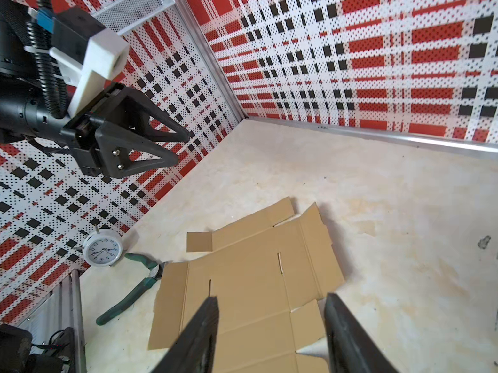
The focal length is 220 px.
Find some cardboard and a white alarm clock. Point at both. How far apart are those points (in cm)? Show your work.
Cardboard: at (270, 268), depth ≈ 39.0 cm
White alarm clock: at (103, 249), depth ≈ 56.7 cm
Difference in the image plane ≈ 43.9 cm
Depth difference = 56.7 - 39.0 = 17.7 cm
Distance = √(difference in the image plane² + depth difference²) = √(43.9² + 17.7²) = 47.3 cm
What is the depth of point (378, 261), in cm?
32.3
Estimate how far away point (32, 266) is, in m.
0.595
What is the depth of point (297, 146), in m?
0.586
